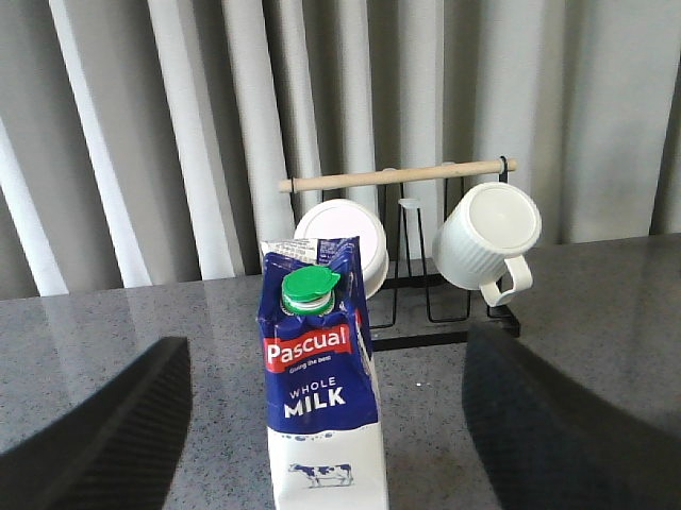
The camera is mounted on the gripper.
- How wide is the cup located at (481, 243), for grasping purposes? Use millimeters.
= 85
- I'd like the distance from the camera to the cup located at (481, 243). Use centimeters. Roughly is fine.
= 46
